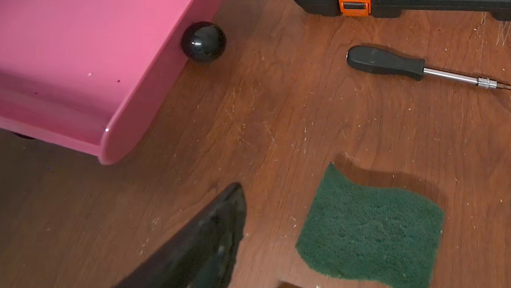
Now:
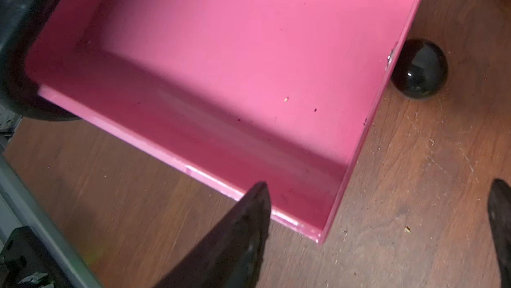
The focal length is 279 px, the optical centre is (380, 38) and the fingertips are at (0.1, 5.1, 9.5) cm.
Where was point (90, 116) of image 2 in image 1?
out of view
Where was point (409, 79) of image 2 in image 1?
[194, 46]
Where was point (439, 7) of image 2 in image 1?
[258, 27]
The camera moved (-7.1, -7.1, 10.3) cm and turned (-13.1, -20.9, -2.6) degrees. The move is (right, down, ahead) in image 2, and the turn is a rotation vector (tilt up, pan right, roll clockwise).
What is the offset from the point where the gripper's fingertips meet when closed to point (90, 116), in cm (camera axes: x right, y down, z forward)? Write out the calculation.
In image 1: out of view, so can't triangulate
Depth ~ 13.2 cm
Right of the camera ~ -13.7 cm
Down from the camera ~ 3.4 cm
From the fingertips = (right, down, depth) - fingertips = (-13.7, 3.4, 13.2) - (0.1, 5.1, 9.5) = (-13.8, -1.7, 3.7) cm
Between the fingers? no
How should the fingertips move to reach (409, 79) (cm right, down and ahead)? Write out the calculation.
In image 1: (194, 46)
Lens distortion: small
Corrected for the turn = (194, 46) rotated by (13.1, 20.9, 2.6) degrees = (316, -21)
Shift in y = -21 - 79 = -100 px
Pixels from centre = -21 - 38 = -59 px
Depth = (focal length * move down - pixels from centre * move ahead) / shift = (279 * (-7.1) - (-59) * 10.3) / (-100) = (-1980.9 - (-607.7)) / (-100) = -1373.2 / (-100) = 13.7 cm
Right of the camera ~ 1.5 cm
Down from the camera ~ 1.8 cm
From the fingertips = (right, down, depth) - fingertips = (1.5, 1.8, 13.7) - (0.1, 5.1, 9.5) = (1.4, -3.3, 4.2) cm
Between the fingers? no
